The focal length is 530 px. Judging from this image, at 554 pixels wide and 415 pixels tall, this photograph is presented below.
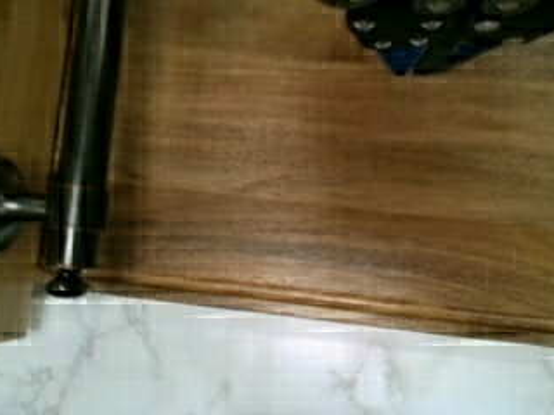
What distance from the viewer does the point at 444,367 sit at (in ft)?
0.96

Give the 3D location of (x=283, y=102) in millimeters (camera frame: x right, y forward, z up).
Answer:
(4, 315, 62)

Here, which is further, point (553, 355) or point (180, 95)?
point (180, 95)

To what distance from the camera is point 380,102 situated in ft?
1.01

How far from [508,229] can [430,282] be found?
5.3 centimetres

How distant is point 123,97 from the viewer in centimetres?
32.6

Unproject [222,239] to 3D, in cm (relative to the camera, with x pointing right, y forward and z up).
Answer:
(-3.1, 30.8, -1.8)

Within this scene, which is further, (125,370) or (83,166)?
(125,370)

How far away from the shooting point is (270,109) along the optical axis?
1.036 feet

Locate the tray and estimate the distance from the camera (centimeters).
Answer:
[383,189], 30.2 centimeters

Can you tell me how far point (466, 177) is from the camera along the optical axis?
0.30 m

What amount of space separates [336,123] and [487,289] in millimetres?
126

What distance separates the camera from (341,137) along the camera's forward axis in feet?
1.01

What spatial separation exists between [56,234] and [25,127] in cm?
8.0

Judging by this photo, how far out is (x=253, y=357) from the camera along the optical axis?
0.31m

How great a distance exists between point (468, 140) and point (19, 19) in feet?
0.81

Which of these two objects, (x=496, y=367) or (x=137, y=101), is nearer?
(x=496, y=367)

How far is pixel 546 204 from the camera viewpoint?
291 millimetres
